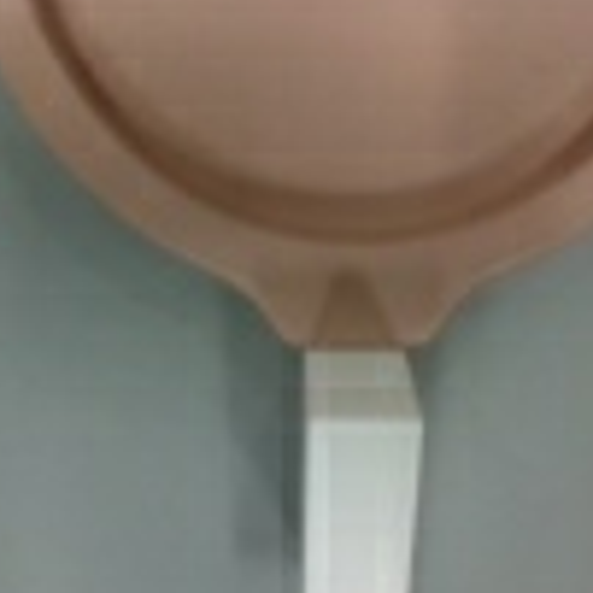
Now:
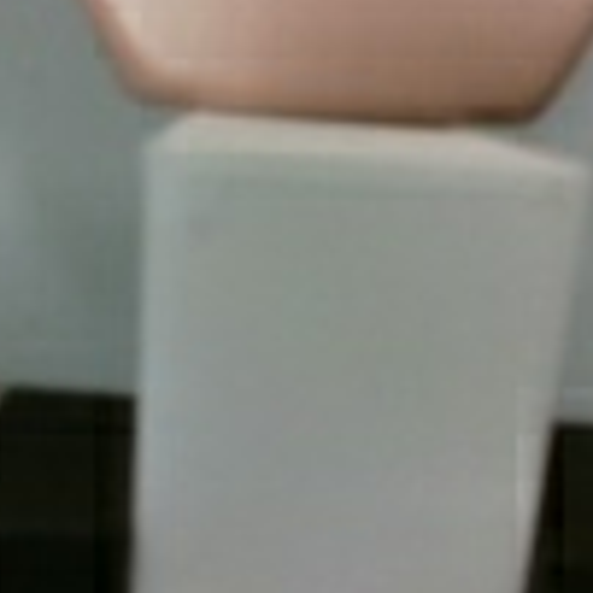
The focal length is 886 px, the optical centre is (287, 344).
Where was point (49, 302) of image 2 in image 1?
[230, 458]
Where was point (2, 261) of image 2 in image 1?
[202, 436]
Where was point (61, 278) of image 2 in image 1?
[238, 445]
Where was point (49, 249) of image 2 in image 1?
[231, 428]
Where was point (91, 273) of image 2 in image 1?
[256, 441]
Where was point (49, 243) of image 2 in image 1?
[231, 425]
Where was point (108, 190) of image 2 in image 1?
[268, 395]
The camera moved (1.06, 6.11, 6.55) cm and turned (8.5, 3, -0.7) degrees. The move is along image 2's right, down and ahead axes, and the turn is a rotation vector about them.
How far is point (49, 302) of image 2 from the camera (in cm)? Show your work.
In image 1: (230, 458)
Lens distortion: small
Without the rotation = (230, 458) rotated by (-8.5, -3, 0.7) degrees = (178, 595)
Parallax in y = 595 - 302 = 293 px
Pixels from centre = 595 - 344 = 251 px
Depth = (focal length * move down - pixels from centre * move ahead) / parallax = (886 * 6.11 - 251 * 6.55) / 293 = (5413.46 - 1644.05) / 293 = 3769.41 / 293 = 12.9 cm
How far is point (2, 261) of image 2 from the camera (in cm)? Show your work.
In image 1: (202, 436)
Lens distortion: small
Without the rotation = (202, 436) rotated by (-8.5, -3, 0.7) degrees = (150, 572)
Parallax in y = 572 - 261 = 311 px
Pixels from centre = 572 - 344 = 228 px
Depth = (focal length * move down - pixels from centre * move ahead) / parallax = (886 * 6.11 - 228 * 6.55) / 311 = (5413.46 - 1493.4) / 311 = 3920.06 / 311 = 12.6 cm
